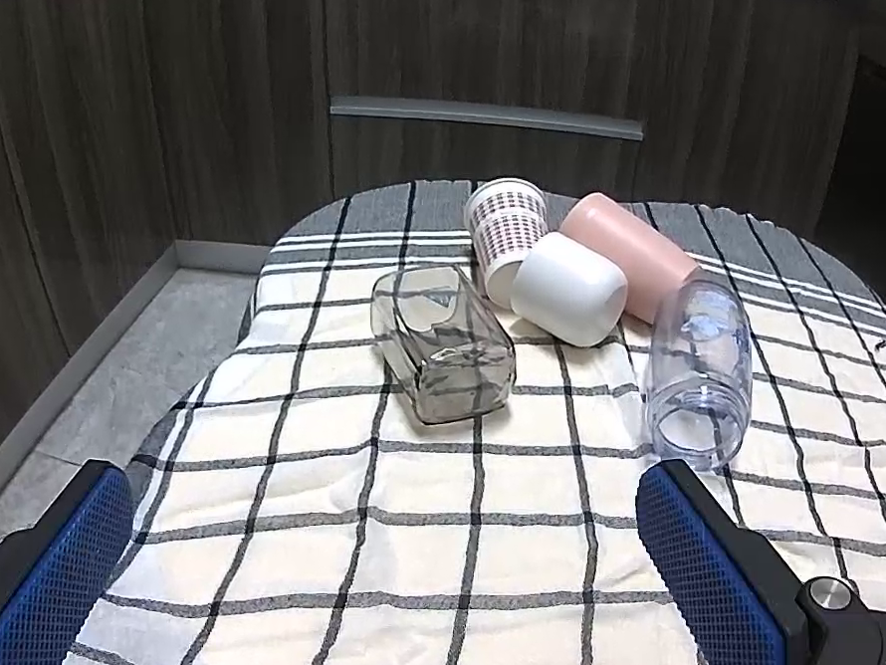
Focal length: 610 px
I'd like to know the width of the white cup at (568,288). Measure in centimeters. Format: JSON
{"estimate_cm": 8.1}
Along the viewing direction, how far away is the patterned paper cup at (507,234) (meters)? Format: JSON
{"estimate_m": 0.456}
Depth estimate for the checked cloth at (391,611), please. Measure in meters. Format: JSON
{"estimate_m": 0.258}
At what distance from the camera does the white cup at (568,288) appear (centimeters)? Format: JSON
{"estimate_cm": 40.2}
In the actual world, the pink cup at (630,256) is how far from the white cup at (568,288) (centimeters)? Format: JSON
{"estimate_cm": 6.9}
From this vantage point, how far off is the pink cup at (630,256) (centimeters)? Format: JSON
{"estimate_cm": 43.0}
